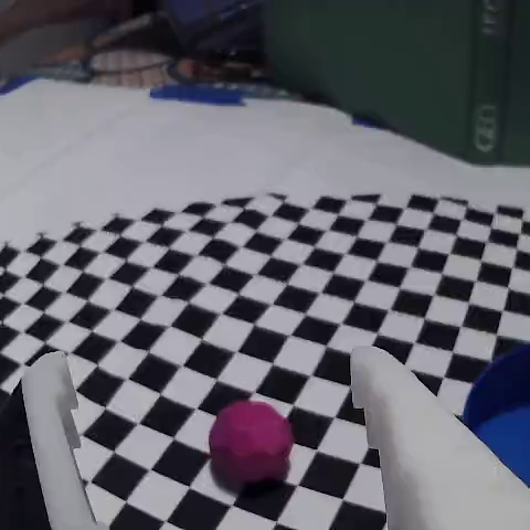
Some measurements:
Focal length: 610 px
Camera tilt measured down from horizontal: 36 degrees
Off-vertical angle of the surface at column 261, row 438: 60 degrees
